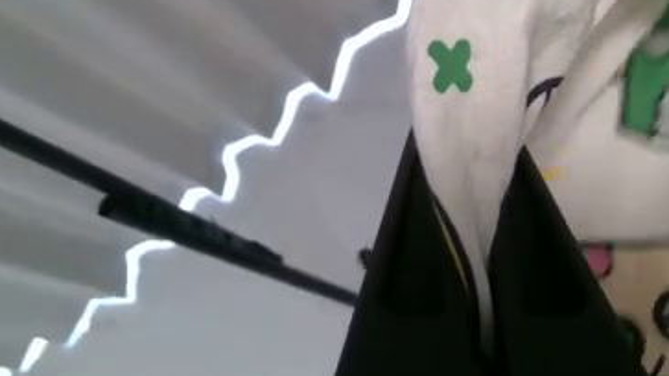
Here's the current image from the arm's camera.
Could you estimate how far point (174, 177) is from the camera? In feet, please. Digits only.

4

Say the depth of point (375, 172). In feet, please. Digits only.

4

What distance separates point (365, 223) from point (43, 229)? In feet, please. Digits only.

2

